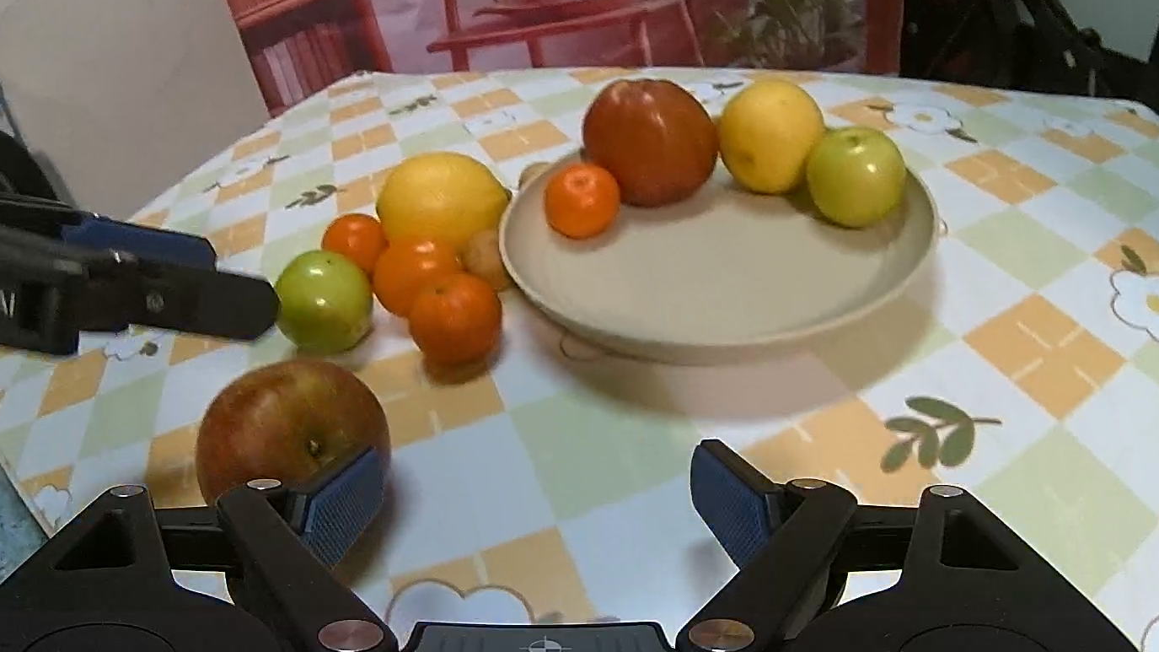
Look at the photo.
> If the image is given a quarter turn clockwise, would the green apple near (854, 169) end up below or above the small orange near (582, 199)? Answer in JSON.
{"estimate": "below"}
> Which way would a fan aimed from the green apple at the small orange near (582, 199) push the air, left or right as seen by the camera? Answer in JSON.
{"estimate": "left"}
